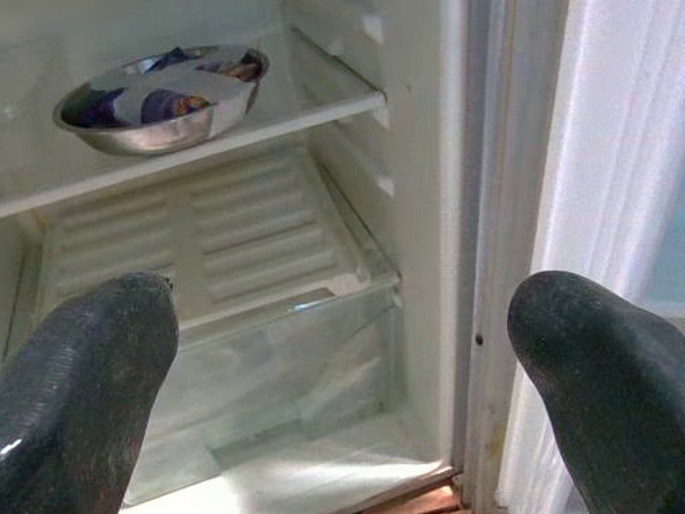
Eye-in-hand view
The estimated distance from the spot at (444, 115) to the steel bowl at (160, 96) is 20.3cm.
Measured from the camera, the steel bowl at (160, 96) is 39.2cm away.
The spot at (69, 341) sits 6.6cm from the camera.
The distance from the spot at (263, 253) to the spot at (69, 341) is 48.3cm.
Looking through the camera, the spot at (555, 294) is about 9.3cm away.
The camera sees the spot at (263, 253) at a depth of 54.7cm.
